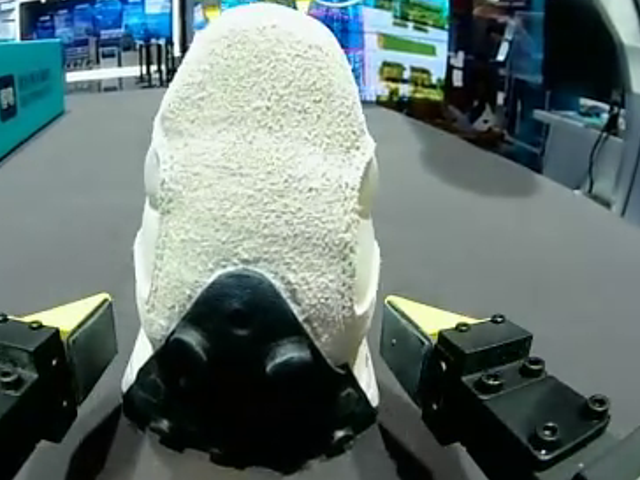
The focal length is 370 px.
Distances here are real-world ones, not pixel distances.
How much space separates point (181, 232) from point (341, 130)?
1.52 inches

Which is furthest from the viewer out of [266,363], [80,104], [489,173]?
[80,104]

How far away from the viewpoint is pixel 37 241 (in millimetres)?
195

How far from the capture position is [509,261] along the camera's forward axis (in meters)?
0.224

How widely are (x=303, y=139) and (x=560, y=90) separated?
1.394 metres

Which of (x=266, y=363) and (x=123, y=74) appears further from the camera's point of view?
(x=123, y=74)

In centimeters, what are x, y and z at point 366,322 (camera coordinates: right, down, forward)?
(1.2, 2.2, 9.5)

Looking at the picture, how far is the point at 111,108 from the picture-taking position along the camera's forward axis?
0.582 m

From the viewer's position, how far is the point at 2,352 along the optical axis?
57 millimetres

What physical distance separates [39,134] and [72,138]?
0.083 m

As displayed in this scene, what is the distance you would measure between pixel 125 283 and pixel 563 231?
31.4 cm

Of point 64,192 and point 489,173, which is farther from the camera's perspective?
point 489,173

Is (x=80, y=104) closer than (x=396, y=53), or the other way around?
(x=80, y=104)

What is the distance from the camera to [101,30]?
3.875 metres

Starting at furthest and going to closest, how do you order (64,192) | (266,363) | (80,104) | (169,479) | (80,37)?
(80,37), (80,104), (64,192), (169,479), (266,363)

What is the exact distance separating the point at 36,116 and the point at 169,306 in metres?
0.534

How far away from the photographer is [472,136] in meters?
3.561

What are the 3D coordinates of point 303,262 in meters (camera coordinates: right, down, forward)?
(-0.003, 0.004, 0.073)

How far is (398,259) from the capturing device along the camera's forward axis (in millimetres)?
223

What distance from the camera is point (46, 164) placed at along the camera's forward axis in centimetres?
31.5

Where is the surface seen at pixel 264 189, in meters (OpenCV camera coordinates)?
(-0.011, -0.010, 0.070)

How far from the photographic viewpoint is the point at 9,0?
293.0 cm

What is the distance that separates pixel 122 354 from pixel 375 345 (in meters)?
0.108
